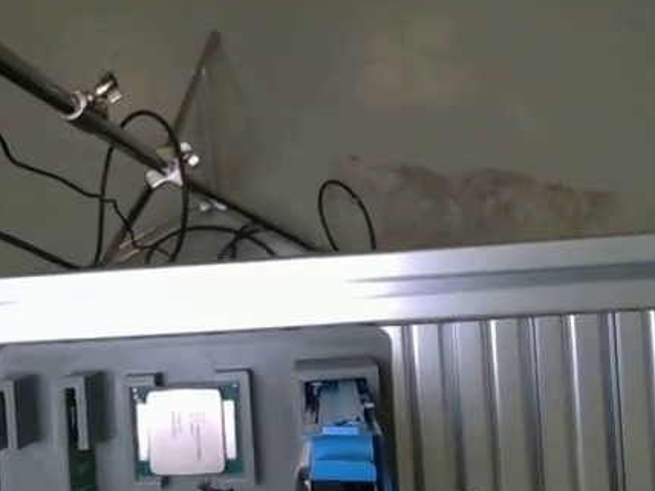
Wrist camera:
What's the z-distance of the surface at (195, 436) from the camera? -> 28.5 cm
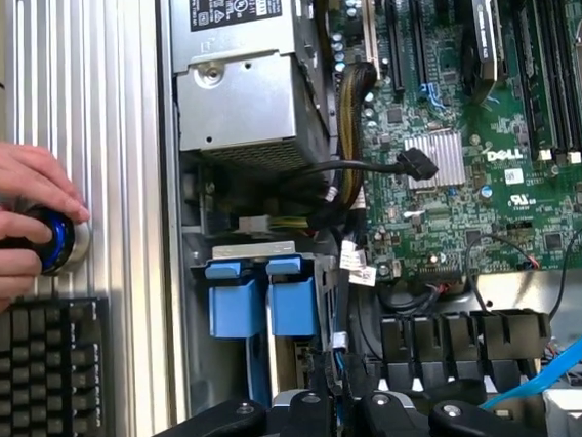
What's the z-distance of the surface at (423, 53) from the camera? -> 32.8 cm
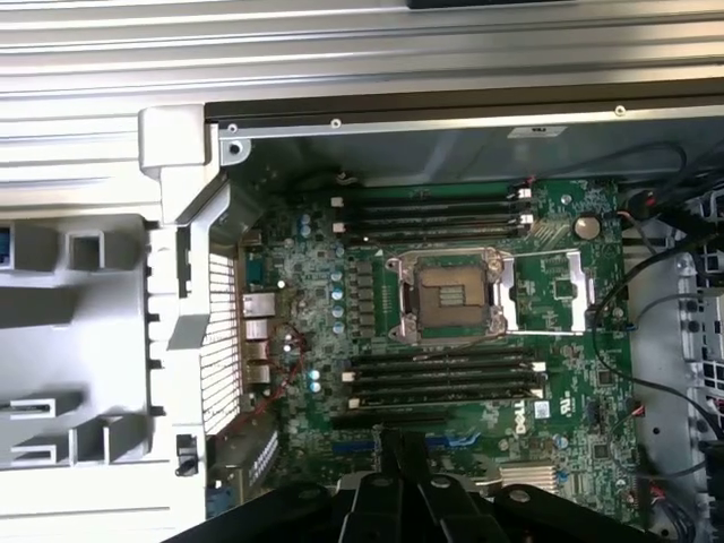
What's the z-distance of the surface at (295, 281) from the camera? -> 36.1 cm
